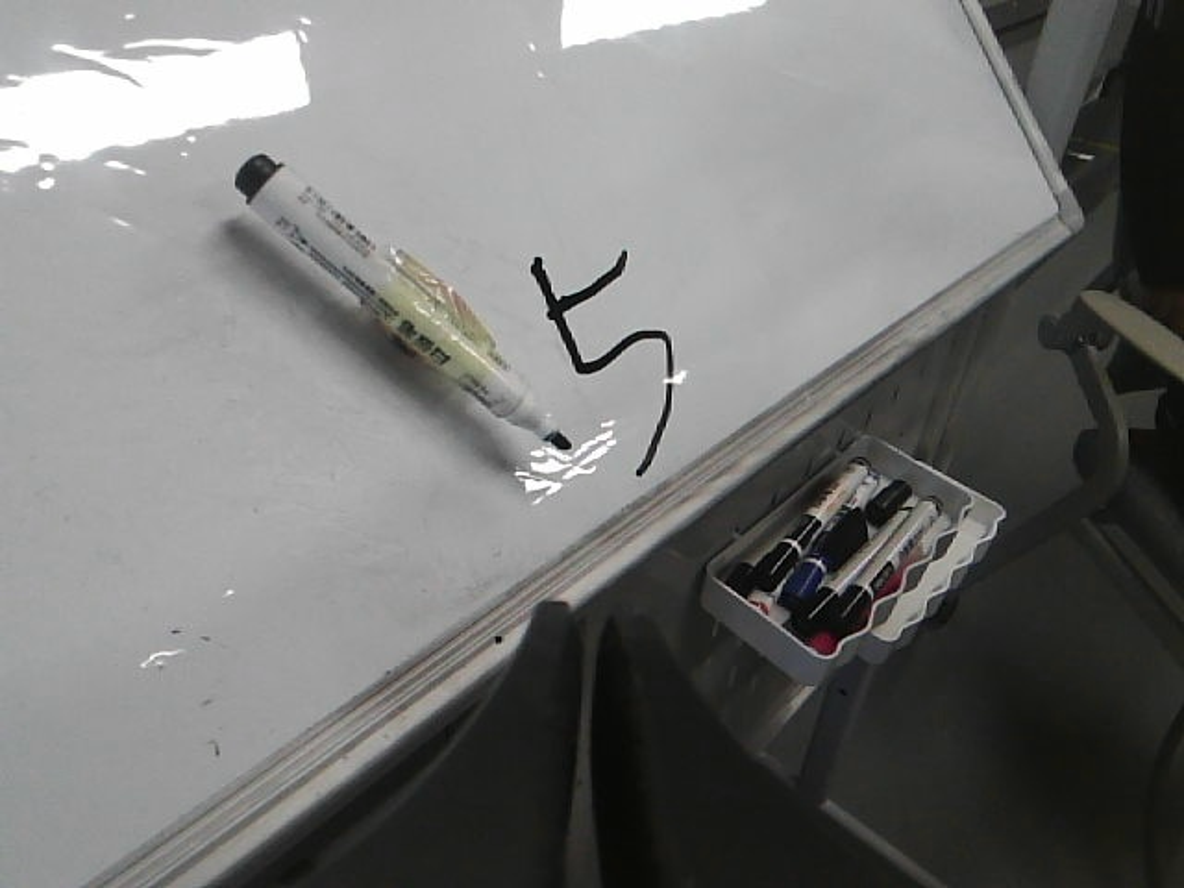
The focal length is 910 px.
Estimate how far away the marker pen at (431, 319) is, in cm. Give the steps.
Physical size ≈ 11.1 cm
Opposite edges: (241, 167), (535, 403)
Size in pixels = √((535 − 241)² + (403 − 167)²) = 377 px
Depth = focal length × physical size / size in pixels = 910 × 11.1 / 377 = 26.8 cm
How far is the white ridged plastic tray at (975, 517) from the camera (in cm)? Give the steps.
Physical size ≈ 11.8 cm
Opposite edges: (786, 499), (923, 618)
Size in pixels = √((923 − 786)² + (618 − 499)²) = 181 px
Depth = focal length × physical size / size in pixels = 910 × 11.8 / 181 = 59.3 cm
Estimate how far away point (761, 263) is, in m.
0.418
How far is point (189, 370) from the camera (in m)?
0.257
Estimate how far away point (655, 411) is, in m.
0.358
